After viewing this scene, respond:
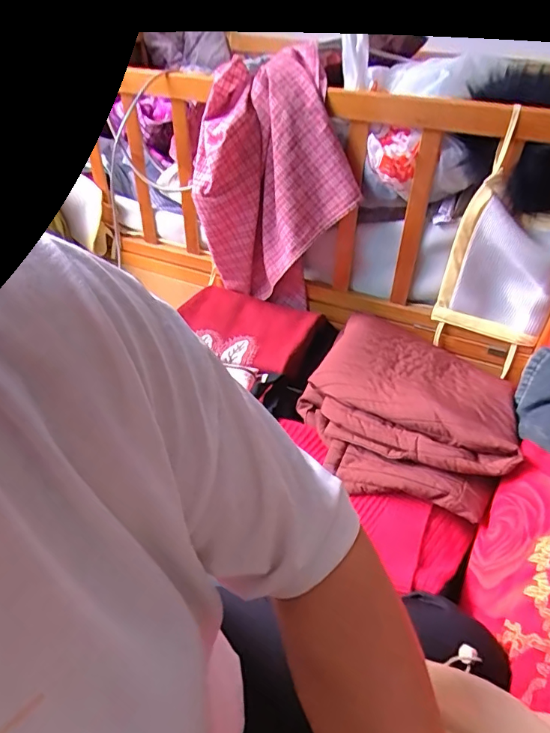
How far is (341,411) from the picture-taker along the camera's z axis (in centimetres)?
68.0

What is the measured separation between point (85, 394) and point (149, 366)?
3.3 centimetres

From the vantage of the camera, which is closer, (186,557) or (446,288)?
(186,557)

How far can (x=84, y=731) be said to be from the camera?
0.192 meters

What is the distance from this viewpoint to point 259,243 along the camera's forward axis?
839 millimetres

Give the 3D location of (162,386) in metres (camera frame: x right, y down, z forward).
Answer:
(-0.053, 0.009, 0.228)

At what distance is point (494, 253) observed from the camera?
27.59 inches

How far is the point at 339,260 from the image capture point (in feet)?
2.827

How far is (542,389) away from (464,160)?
1.091 feet

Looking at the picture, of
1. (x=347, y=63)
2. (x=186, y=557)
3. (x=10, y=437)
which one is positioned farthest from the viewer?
(x=347, y=63)

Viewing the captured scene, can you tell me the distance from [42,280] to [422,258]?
2.260 ft

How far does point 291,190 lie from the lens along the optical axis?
72.3 centimetres

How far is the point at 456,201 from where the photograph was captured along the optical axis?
718mm

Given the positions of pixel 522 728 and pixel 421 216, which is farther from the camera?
pixel 421 216

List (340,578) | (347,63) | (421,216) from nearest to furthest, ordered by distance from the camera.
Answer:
(340,578), (347,63), (421,216)

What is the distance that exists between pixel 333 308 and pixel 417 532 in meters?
0.433

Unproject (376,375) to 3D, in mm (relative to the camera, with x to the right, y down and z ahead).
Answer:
(147, 13, 702)

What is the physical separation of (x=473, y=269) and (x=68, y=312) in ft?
2.241

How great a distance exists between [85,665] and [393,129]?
70.1 centimetres

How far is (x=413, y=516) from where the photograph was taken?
2.043 feet

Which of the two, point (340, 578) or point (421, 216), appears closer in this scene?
point (340, 578)

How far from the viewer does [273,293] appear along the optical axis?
93.2 cm

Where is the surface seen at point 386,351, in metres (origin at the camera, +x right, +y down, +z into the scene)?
(0.173, -0.024, 0.752)
